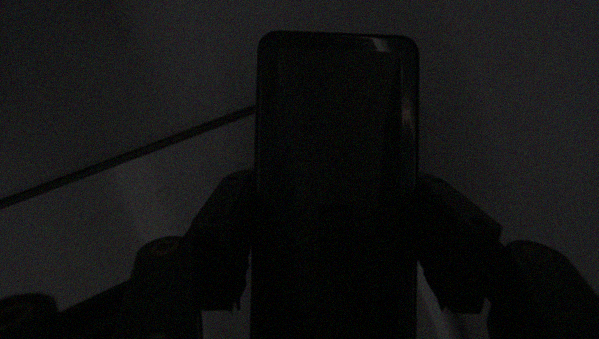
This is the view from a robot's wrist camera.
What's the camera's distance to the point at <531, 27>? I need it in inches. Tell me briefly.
5.4 inches from the camera.
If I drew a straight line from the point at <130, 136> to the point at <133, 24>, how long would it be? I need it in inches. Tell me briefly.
About 1.8 inches.
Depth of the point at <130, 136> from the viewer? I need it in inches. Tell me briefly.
Around 4.7 inches.
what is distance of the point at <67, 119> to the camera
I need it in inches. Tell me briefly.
Maybe 4.6 inches.
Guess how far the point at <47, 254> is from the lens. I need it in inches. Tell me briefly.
Maybe 4.4 inches.
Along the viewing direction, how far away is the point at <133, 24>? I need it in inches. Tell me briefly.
Estimated at 4.8 inches.
